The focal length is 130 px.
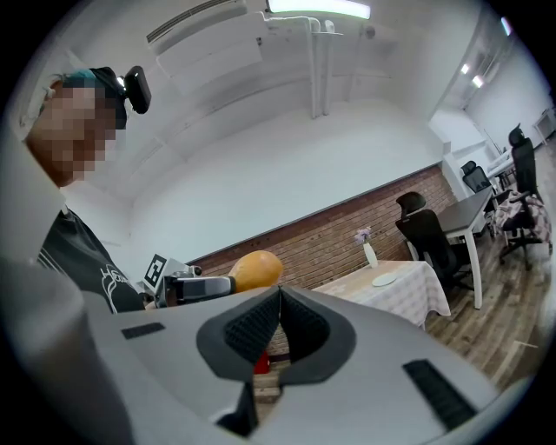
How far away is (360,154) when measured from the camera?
140.2cm

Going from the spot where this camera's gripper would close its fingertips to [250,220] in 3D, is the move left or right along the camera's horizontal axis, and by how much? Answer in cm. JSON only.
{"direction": "left", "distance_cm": 30.8}

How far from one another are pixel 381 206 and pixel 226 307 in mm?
1797

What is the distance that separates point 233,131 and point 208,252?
6.119ft

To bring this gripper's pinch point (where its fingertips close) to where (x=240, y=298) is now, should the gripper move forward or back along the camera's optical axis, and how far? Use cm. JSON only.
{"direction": "back", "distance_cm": 2.4}

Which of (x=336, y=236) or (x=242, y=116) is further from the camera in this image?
(x=242, y=116)

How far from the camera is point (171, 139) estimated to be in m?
1.490

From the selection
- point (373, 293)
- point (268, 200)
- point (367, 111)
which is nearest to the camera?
point (373, 293)

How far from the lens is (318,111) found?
1.586 metres

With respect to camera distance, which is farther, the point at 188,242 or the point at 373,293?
the point at 188,242

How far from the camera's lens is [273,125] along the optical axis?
1.736 m

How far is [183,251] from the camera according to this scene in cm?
145.8

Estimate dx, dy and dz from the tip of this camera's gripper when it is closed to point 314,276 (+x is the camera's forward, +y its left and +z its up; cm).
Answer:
(117.2, -36.4, -51.7)

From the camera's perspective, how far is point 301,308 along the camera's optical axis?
78 mm

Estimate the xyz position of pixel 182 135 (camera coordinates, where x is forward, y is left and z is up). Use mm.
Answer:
(1515, 1493, 1329)

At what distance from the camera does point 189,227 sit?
1.522 meters

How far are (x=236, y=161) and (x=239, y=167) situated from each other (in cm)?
12.7

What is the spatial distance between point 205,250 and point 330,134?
2211 mm

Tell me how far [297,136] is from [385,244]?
1.742 metres

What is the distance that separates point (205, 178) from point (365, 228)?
7.049 feet

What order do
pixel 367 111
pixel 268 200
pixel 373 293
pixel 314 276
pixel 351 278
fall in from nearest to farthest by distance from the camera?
pixel 373 293 < pixel 351 278 < pixel 314 276 < pixel 268 200 < pixel 367 111

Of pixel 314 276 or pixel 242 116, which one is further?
pixel 242 116

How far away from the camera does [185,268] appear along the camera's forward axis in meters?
0.215

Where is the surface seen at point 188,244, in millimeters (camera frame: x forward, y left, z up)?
(1467, 1154, -290)

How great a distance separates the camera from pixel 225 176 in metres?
1.614

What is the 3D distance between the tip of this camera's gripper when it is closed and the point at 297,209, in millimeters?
1270

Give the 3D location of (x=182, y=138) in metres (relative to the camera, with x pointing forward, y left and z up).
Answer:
(1.567, 1.507, 1.300)
